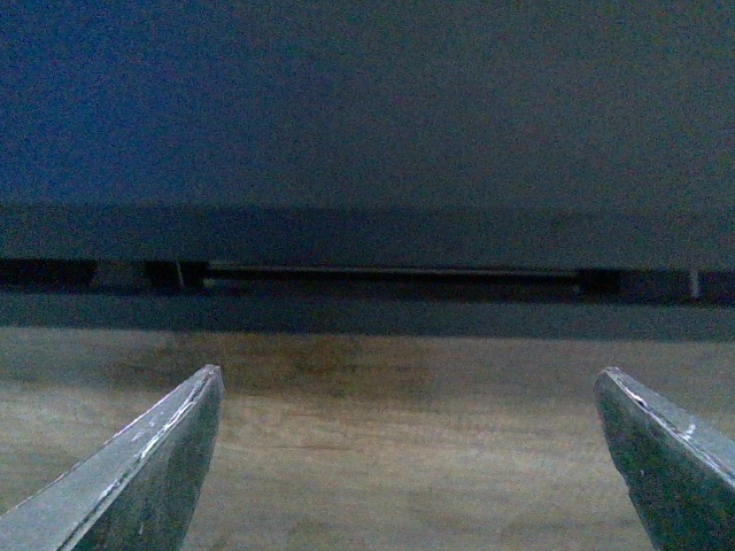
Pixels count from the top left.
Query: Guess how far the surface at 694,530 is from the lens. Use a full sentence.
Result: The surface at 694,530 lies at roughly 3 in from the camera.
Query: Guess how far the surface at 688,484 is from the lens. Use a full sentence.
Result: The surface at 688,484 lies at roughly 3 in from the camera.
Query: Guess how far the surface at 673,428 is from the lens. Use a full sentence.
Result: The surface at 673,428 lies at roughly 3 in from the camera.
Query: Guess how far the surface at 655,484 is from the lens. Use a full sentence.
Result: The surface at 655,484 lies at roughly 3 in from the camera.
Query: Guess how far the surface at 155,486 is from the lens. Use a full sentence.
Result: The surface at 155,486 lies at roughly 3 in from the camera.
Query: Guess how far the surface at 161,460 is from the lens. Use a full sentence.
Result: The surface at 161,460 lies at roughly 3 in from the camera.
